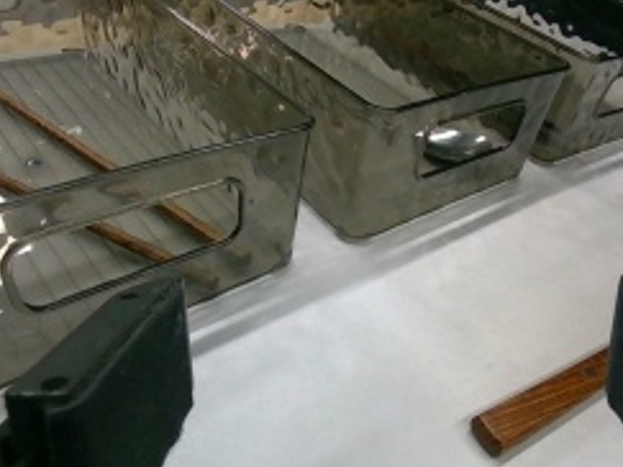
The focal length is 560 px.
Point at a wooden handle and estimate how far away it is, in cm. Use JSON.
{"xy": [542, 404], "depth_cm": 21.9}
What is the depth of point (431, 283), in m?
0.27
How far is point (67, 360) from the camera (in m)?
0.07
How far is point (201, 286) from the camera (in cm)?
22.9
